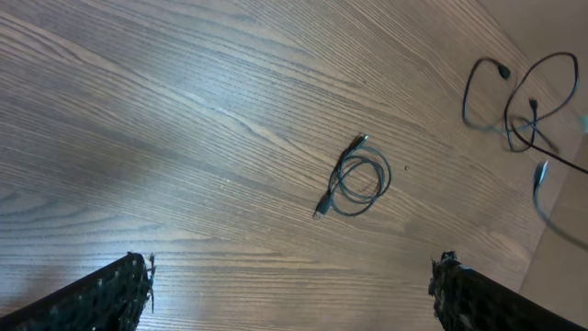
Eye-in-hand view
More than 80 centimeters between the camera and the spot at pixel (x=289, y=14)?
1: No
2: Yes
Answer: 1: No
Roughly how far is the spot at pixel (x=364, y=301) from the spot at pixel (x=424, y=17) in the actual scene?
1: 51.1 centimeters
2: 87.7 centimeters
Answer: 1: 51.1 centimeters
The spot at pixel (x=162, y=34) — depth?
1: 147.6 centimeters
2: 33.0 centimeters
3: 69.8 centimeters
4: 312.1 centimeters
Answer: 2: 33.0 centimeters
